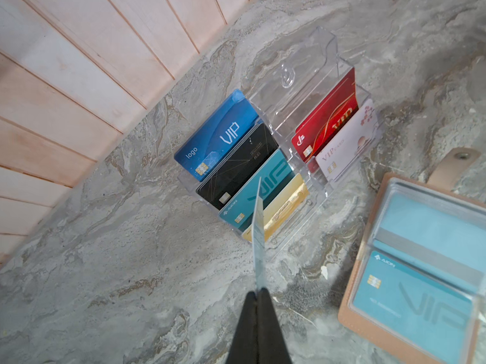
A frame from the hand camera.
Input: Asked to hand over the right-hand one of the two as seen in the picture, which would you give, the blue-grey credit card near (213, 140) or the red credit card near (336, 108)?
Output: The red credit card
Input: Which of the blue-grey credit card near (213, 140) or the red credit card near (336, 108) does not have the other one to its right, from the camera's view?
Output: The red credit card
